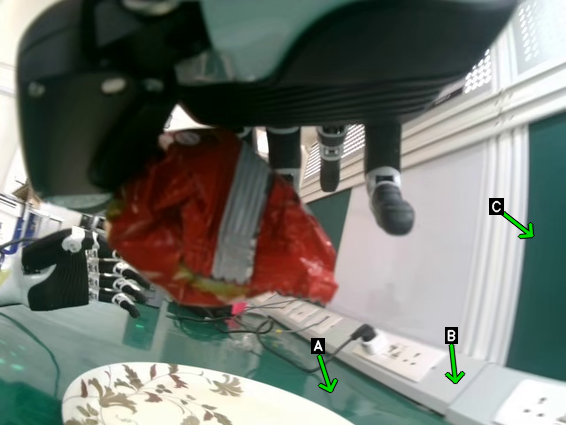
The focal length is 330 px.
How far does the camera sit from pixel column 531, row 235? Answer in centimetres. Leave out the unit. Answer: 41.9
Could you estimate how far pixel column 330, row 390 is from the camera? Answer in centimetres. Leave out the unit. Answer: 45.5
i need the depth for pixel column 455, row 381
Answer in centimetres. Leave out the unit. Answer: 42.9
